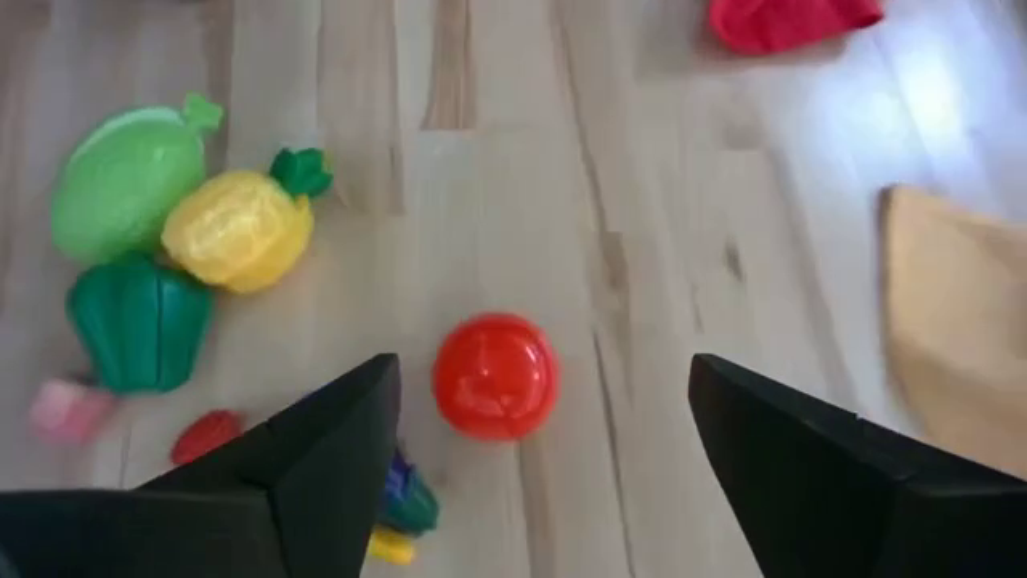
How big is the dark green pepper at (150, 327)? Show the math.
True span ≈ 5.4 cm
Endpoints: (120, 258), (177, 385)
Span in pixels = √((177 - 120)² + (385 - 258)²) = 139 px
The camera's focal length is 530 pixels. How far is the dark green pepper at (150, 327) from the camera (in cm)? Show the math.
Distance from the camera = focal length × true span / span in pixels = 530 × 5.4 / 139 = 20.6 cm
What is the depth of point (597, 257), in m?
0.271
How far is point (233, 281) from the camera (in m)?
0.216
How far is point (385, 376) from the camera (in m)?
0.093
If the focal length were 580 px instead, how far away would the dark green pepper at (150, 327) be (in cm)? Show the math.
Distance from the camera = focal length × true span / span in pixels = 580 × 5.4 / 139 = 22.5 cm
